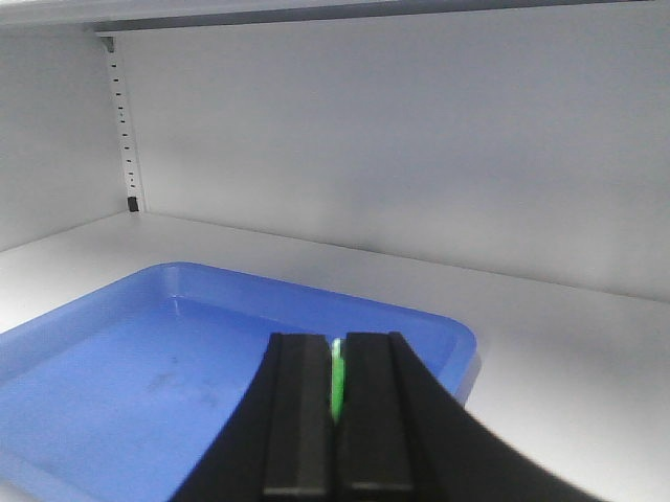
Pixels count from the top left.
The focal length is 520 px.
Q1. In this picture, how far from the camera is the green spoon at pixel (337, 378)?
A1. 10.1 centimetres

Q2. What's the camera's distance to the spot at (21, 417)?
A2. 34.7 centimetres

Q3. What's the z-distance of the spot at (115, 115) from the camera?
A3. 76.2 centimetres

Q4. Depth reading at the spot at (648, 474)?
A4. 29.4 centimetres

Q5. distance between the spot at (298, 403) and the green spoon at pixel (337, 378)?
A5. 1.4 centimetres

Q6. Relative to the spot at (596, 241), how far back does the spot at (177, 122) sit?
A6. 21.3 centimetres

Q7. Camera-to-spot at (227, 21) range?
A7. 61.9 centimetres

